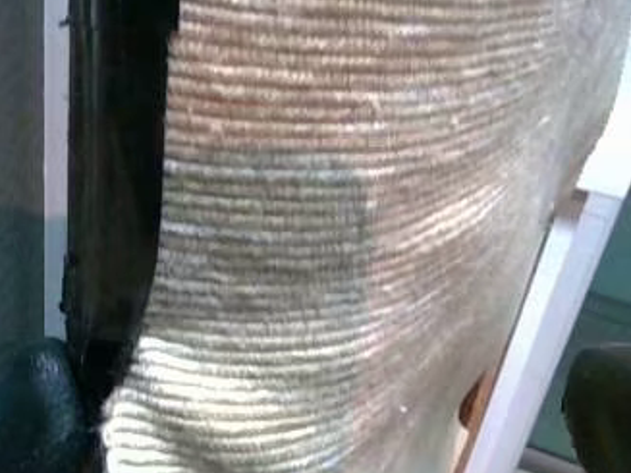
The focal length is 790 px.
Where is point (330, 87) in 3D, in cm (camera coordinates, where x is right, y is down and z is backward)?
(0.1, -1.6, -8.6)

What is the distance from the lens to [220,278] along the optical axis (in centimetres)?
9.0

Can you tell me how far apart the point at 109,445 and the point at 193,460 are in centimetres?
1.2

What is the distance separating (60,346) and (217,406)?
21mm

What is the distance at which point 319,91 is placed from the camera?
86mm

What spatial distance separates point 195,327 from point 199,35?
0.034m

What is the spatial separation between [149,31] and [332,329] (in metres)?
0.046

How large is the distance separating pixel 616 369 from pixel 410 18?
0.156 feet

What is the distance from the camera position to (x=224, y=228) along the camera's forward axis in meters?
0.088

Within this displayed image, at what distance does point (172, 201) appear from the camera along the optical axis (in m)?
0.082

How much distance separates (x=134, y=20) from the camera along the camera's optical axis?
0.074 m

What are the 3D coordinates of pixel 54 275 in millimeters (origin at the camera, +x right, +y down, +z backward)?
(-37, 5, -108)

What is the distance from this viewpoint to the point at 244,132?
83 millimetres

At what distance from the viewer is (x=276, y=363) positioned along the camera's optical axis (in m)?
0.099

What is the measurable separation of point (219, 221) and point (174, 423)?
25 mm

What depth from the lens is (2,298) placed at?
0.333ft

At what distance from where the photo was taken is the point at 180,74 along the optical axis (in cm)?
7.7

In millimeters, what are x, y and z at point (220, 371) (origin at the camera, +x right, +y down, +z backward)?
(-12, 16, -94)
